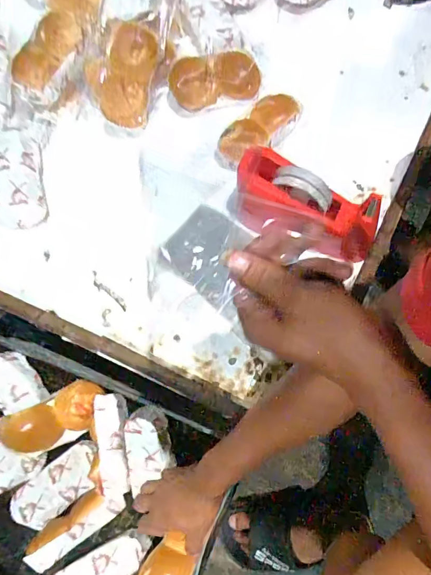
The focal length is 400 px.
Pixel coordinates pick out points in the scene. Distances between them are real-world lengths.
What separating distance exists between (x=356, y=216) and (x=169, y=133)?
340 millimetres

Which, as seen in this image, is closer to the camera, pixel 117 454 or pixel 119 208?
pixel 117 454

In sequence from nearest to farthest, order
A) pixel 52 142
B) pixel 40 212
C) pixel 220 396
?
pixel 220 396
pixel 40 212
pixel 52 142

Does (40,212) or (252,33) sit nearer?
(40,212)

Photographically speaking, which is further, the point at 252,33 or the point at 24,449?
the point at 252,33

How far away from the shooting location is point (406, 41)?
79.2 cm

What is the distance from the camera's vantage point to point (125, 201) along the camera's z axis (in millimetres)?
693

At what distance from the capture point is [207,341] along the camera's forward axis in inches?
22.75

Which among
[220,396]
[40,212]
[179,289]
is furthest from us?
[40,212]

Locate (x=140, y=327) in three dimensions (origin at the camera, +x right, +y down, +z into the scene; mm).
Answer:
(-97, 65, 597)

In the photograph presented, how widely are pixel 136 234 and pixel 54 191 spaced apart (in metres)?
0.15

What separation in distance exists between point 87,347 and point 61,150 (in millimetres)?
348

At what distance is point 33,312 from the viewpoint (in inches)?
24.38

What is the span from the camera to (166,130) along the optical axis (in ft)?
2.35

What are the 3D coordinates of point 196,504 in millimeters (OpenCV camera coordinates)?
(-22, 289, 508)

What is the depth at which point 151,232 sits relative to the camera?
664 millimetres

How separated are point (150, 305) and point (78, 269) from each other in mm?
122

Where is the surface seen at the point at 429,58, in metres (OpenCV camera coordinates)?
(0.433, -0.444, 0.798)

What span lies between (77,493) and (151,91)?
0.62 m

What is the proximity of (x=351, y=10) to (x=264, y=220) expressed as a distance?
1.627ft

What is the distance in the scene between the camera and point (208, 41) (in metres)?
0.75

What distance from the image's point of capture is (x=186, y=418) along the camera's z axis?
0.58m

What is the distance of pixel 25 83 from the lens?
705mm
